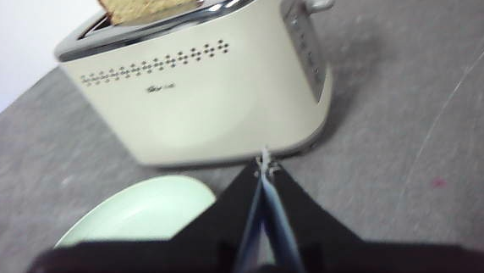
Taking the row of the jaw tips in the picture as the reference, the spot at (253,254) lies below it.
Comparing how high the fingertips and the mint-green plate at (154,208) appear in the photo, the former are higher.
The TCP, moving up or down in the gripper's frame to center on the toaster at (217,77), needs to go 37 mm down.
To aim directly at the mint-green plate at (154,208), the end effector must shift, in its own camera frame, down.
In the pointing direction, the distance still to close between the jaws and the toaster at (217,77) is 205 mm.
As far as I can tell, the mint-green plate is 407 mm from the camera.
